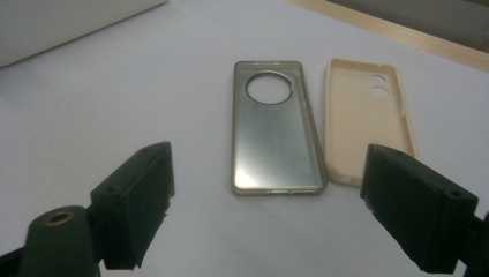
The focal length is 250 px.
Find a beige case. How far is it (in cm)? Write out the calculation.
Pixel: (367, 117)
Edges: (325, 122), (409, 122)
Span in the image = 409 - 325 = 84 px
Real span ≈ 8.0 cm
Depth = focal length * real span / span in the image = 250 * 8.0 / 84 = 23.8 cm
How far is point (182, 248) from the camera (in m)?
0.179
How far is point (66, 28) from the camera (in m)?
0.321
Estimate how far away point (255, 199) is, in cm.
20.1
